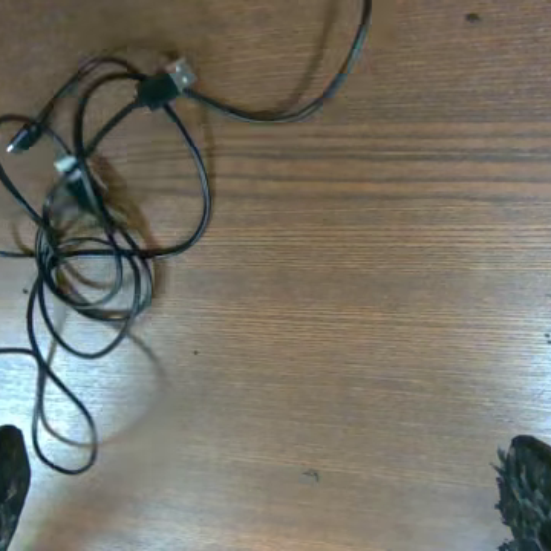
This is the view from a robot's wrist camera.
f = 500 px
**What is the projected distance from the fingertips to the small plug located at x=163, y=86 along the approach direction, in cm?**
19.7cm.

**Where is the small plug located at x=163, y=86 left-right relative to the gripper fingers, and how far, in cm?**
Left: 5.6cm.

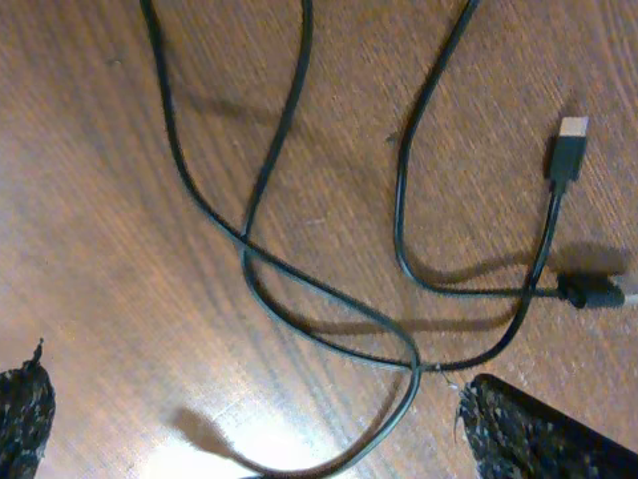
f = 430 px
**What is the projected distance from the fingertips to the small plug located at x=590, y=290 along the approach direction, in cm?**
7.1cm.

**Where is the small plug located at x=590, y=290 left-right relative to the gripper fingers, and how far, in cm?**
Right: 12.7cm.

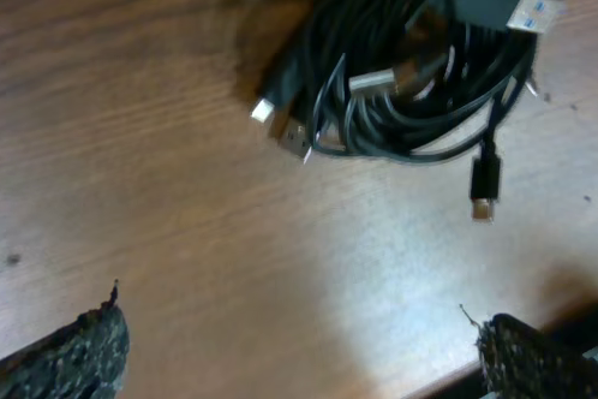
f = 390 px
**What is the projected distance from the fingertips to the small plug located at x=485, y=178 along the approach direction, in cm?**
5.3cm.

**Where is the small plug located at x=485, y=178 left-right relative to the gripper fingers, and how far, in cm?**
Right: 6.0cm.

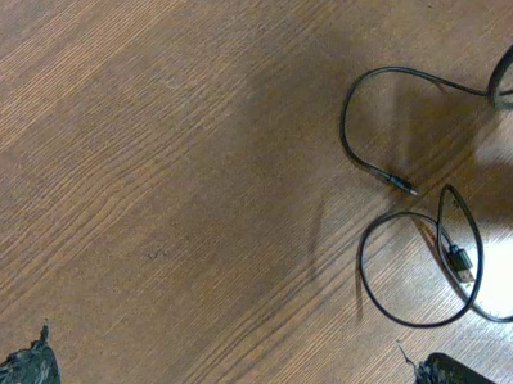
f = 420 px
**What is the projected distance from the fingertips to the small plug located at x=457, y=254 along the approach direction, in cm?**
23.5cm.

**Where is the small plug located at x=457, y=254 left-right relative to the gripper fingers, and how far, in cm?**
Right: 17.7cm.

